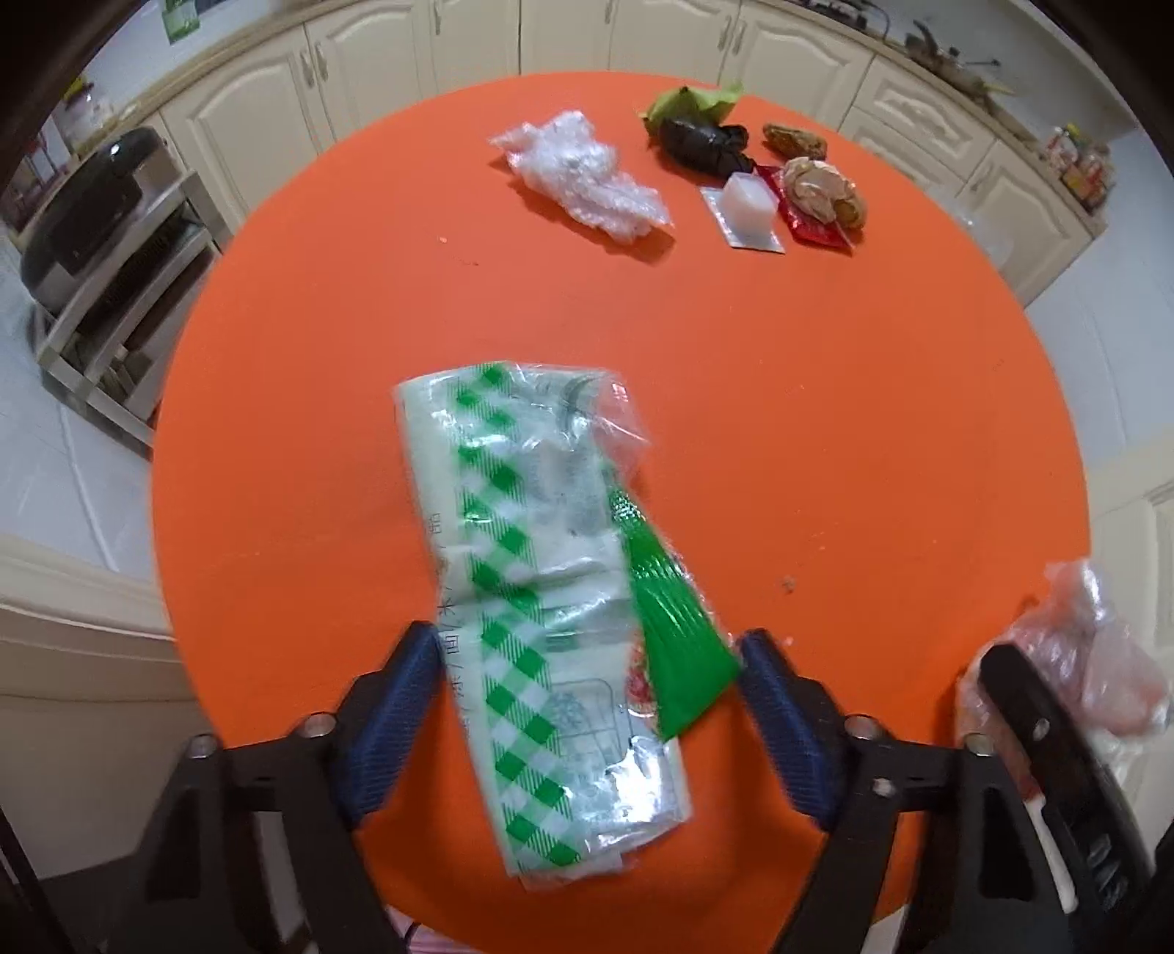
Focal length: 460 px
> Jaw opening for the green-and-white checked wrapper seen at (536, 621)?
Roughly 4.5cm.
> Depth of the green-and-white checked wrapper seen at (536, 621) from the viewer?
Its depth is about 10.1cm.
